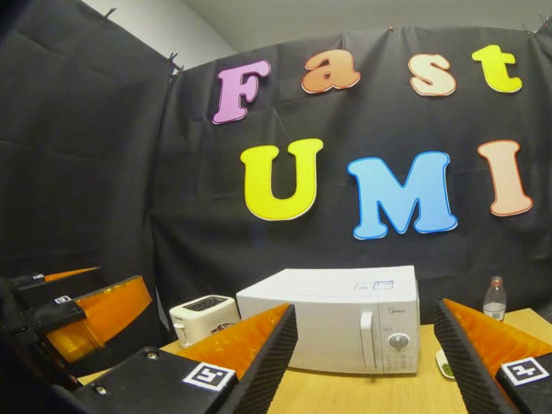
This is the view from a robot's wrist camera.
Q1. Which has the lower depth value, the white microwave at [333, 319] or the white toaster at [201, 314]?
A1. white microwave

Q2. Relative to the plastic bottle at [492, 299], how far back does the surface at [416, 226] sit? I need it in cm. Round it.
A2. 29

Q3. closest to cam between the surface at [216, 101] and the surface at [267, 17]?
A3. surface at [216, 101]

